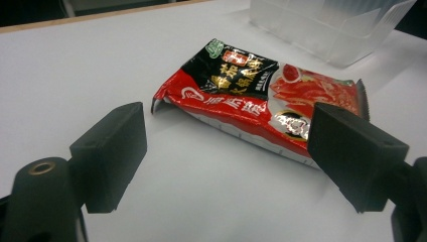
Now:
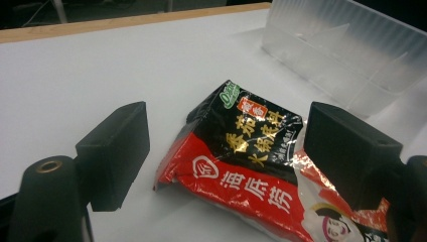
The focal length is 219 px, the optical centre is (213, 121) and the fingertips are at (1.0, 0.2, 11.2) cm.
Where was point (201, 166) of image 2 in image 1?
[189, 94]
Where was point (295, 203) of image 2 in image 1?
[264, 110]
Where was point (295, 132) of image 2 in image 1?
[271, 72]
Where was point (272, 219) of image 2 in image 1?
[243, 117]
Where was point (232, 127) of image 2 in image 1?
[216, 71]
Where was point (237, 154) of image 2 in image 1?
[220, 89]
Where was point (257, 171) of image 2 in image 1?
[235, 95]
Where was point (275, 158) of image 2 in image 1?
[252, 89]
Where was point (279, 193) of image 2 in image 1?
[251, 105]
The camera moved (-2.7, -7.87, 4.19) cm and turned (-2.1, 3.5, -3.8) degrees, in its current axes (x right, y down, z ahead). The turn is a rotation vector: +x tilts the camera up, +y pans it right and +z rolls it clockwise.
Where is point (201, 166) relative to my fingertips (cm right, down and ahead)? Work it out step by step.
Same point in image 1: (189, 94)
Lens distortion: small
Without the rotation = (189, 94) rotated by (2.1, -3.5, 3.8) degrees = (177, 84)
Shift in y = 84 - 166 = -82 px
Pixels from centre = 84 - 121 = -37 px
Depth = (focal length * move down - pixels from centre * move ahead) / shift = (219 * (-7.87) - (-37) * 4.19) / (-82) = (-1723.53 - (-155.03)) / (-82) = -1568.5 / (-82) = 19.1 cm
Right of the camera = (x - centre x) * depth / focal length = (201 - 213) * 19.1 / 219 = -1.0 cm
Down from the camera = (y - centre y) * depth / focal length = (166 - 121) * 19.1 / 219 = 3.9 cm
Offset = (right, down, depth) - fingertips = (-1.0, 3.9, 19.1) - (1.0, 0.2, 11.2) = (-2.0, 3.7, 7.9) cm
Between the fingers? no
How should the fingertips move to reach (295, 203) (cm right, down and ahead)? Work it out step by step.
Same point in image 1: (264, 110)
Lens distortion: small
Without the rotation = (264, 110) rotated by (2.1, -3.5, 3.8) degrees = (251, 105)
Shift in y = 105 - 203 = -98 px
Pixels from centre = 105 - 121 = -16 px
Depth = (focal length * move down - pixels from centre * move ahead) / shift = (219 * (-7.87) - (-16) * 4.19) / (-98) = (-1723.53 - (-67.04)) / (-98) = -1656.49 / (-98) = 16.9 cm
Right of the camera = (x - centre x) * depth / focal length = (295 - 213) * 16.9 / 219 = 6.3 cm
Down from the camera = (y - centre y) * depth / focal length = (203 - 121) * 16.9 / 219 = 6.3 cm
Offset = (right, down, depth) - fingertips = (6.3, 6.3, 16.9) - (1.0, 0.2, 11.2) = (5.3, 6.1, 5.7) cm
Between the fingers? no
